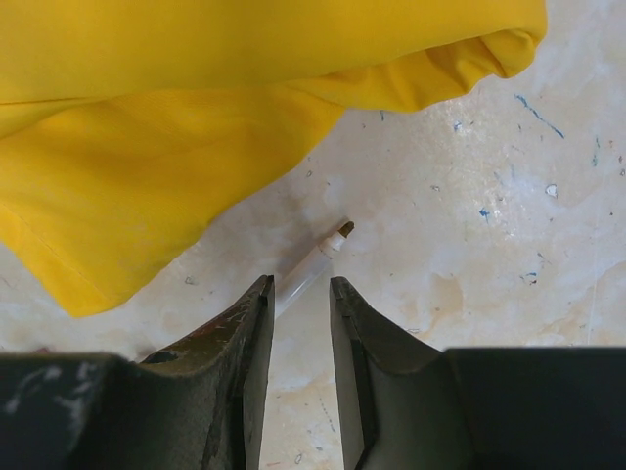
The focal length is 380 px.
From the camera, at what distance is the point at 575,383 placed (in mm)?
33

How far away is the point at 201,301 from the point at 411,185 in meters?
0.100

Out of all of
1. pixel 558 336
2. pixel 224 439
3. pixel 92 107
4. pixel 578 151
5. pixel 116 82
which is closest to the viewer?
pixel 224 439

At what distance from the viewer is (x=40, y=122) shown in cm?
11.6

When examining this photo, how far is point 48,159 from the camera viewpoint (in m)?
0.118

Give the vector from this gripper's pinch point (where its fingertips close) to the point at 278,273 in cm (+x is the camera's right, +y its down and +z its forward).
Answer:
(-1.1, -0.5, 1.1)

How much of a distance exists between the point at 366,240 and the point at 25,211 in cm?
12.1

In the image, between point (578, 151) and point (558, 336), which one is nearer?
point (578, 151)

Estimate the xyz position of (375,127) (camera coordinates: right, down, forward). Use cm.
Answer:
(2.3, -4.0, 14.0)

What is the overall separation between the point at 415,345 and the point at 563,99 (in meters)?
0.110

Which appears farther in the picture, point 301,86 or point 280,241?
point 280,241

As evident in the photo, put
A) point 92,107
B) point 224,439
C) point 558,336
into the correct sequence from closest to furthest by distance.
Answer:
point 224,439 → point 92,107 → point 558,336

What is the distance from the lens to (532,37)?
0.089 metres

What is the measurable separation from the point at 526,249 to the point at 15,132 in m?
0.184

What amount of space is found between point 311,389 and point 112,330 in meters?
0.094

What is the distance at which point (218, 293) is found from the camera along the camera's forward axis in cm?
16.4

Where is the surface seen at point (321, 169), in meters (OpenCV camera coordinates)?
(0.003, -0.026, 0.146)

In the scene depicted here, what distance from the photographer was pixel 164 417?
0.150 feet

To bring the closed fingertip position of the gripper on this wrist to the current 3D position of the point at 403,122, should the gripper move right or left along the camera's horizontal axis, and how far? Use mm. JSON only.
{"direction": "right", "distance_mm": 37}

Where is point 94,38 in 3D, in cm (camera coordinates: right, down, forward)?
(-4.8, -4.3, 8.2)

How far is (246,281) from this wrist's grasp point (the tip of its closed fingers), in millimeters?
27

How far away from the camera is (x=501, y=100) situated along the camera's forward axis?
136 mm

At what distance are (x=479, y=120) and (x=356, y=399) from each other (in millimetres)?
110

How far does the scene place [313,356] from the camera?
0.172 m

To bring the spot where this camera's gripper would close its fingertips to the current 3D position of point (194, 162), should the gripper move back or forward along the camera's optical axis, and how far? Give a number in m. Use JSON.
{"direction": "back", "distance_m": 0.036}

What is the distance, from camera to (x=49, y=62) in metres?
0.086

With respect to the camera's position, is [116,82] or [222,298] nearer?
[116,82]
